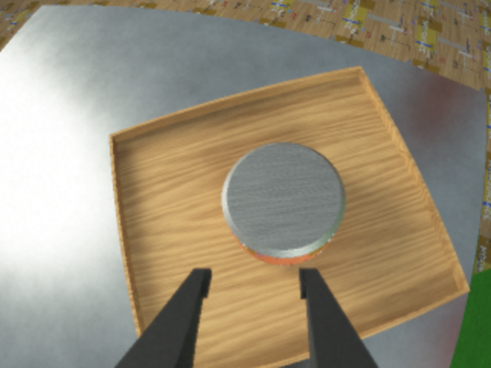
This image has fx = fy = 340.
- how far forward must the claw go to be level with the can at <284, 202>
- 3 inches
- Advance the TCP 1 inch along its approach direction: would it remain short of the tray at <249, 293>? Return a boolean.
- true
- So is the can at <284, 202> left of the fingers, or right of them?
- right
- Do you need to move left to be aligned with the spot at pixel <442, 252>? Return a boolean.
- false
- The spot at pixel <9, 168>: nearer than 6 inches to the end effector's fingertips? Return a boolean.
- false
